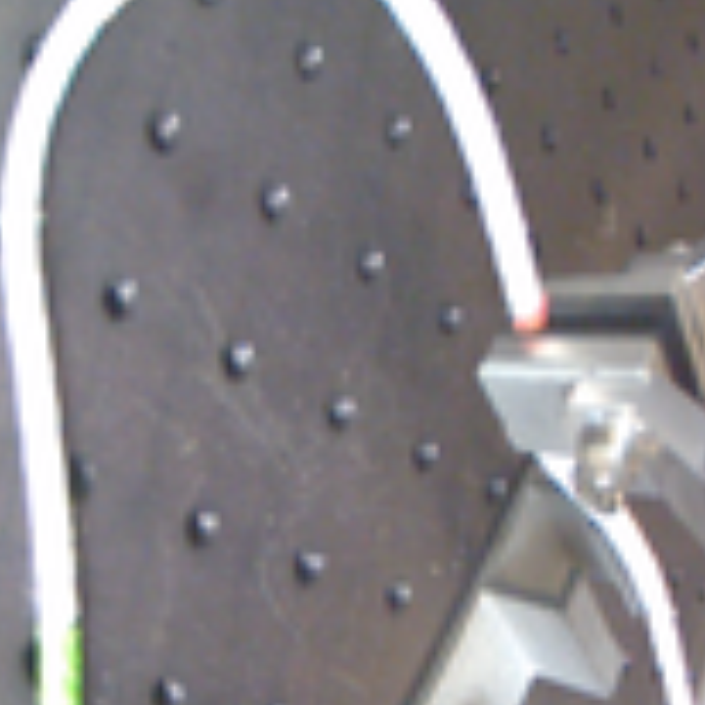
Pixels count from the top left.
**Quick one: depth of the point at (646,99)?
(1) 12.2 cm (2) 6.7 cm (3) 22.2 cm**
(3)

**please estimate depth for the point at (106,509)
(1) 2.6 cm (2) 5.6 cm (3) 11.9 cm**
(3)

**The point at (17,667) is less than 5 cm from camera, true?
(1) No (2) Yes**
(1)

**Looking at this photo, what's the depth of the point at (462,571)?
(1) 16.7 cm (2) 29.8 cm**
(1)

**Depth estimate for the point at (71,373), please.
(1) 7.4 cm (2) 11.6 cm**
(2)

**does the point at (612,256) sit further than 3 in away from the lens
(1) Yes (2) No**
(1)

